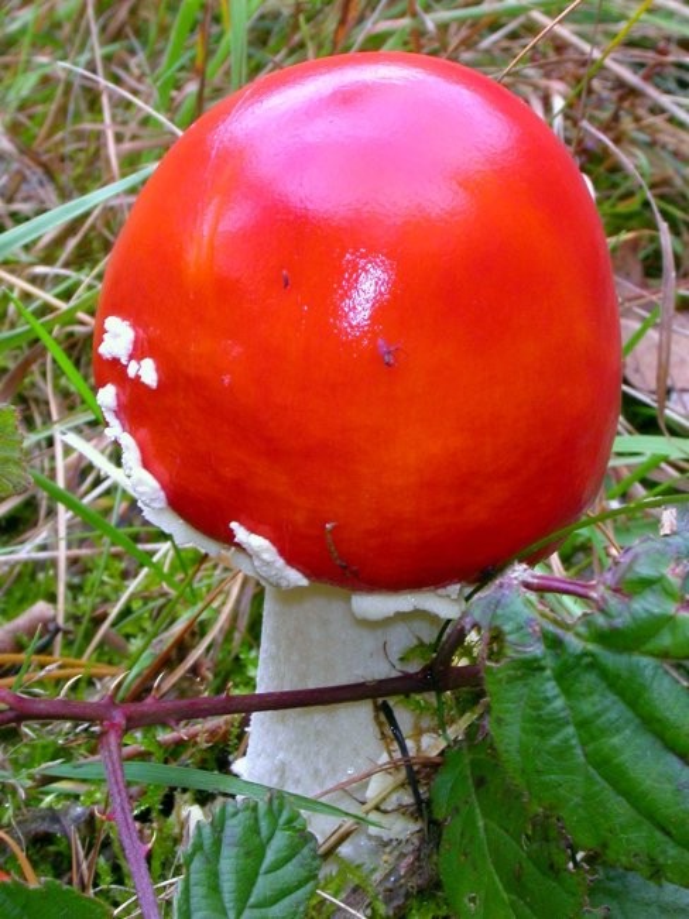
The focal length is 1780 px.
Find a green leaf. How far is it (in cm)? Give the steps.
Location: (199, 785)
Edges: (41, 771), (377, 825)
Span in pixels = √((377 - 41)² + (825 - 771)²) = 340 px
Actual span ≈ 5.1 cm
Distance from the camera = focal length · actual span / span in pixels = 1780 · 5.1 / 340 = 26.7 cm
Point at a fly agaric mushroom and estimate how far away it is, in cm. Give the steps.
Location: (360, 364)
Edges: (315, 788), (394, 54)
Span in pixels = √((394 - 315)² + (788 - 54)²) = 738 px
Actual span ≈ 9.9 cm
Distance from the camera = focal length · actual span / span in pixels = 1780 · 9.9 / 738 = 23.9 cm
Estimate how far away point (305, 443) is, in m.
0.23
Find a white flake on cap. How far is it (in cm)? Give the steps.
Location: (150, 483)
Edges: (96, 395), (209, 554)
Span in pixels = √((209 - 96)² + (554 - 395)²) = 195 px
Actual span ≈ 2.8 cm
Distance from the camera = focal length · actual span / span in pixels = 1780 · 2.8 / 195 = 25.6 cm
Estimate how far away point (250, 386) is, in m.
0.23
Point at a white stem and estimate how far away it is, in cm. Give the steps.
Location: (328, 661)
Edges: (311, 827), (345, 593)
Span in pixels = √((345 - 311)² + (827 - 593)²) = 236 px
Actual span ≈ 3.8 cm
Distance from the camera = focal length · actual span / span in pixels = 1780 · 3.8 / 236 = 28.7 cm
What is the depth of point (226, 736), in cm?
32.1
